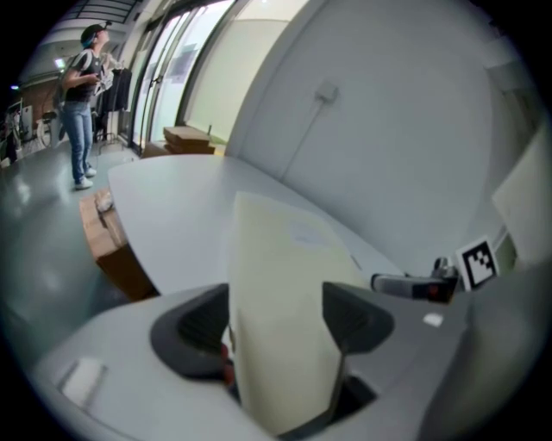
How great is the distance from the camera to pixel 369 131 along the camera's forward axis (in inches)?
17.45

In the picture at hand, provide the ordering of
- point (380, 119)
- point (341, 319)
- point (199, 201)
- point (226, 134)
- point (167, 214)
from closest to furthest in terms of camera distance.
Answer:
point (341, 319) < point (167, 214) < point (199, 201) < point (380, 119) < point (226, 134)

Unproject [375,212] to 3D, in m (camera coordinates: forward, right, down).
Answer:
(0.576, 0.514, -0.041)

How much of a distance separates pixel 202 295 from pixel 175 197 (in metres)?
0.279

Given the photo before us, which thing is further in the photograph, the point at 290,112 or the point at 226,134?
the point at 226,134

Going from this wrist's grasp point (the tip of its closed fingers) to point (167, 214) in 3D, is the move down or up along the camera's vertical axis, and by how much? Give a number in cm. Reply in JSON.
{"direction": "up", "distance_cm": 6.5}

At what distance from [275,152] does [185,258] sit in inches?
24.50

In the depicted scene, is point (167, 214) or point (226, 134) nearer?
point (167, 214)

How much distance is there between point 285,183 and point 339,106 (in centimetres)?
45.7

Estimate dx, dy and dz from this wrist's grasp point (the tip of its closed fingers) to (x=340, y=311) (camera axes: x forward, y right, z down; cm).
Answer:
(-4.7, 3.0, 0.1)

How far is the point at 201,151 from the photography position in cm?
58.8

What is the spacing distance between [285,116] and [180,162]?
506mm

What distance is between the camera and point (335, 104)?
0.441m

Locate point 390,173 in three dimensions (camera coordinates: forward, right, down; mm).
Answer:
(483, 544, -223)

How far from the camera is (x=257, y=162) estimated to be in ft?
2.194

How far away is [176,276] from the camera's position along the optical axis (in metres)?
0.144

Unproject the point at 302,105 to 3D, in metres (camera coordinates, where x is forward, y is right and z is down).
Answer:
(0.485, 0.122, -0.538)

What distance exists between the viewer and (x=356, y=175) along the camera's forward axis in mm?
544

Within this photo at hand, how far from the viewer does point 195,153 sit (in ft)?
1.859

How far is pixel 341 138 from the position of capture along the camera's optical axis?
501mm

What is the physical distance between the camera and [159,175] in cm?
27.7

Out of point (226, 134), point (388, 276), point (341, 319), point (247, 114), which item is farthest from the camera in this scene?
point (226, 134)

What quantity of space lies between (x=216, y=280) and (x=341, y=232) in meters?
0.489

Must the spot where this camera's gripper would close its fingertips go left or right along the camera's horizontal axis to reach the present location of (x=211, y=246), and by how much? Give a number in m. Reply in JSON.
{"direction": "left", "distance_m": 0.120}

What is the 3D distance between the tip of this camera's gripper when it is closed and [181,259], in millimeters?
160

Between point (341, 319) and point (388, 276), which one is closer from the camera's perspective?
point (341, 319)

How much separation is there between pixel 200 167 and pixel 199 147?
27.5 centimetres
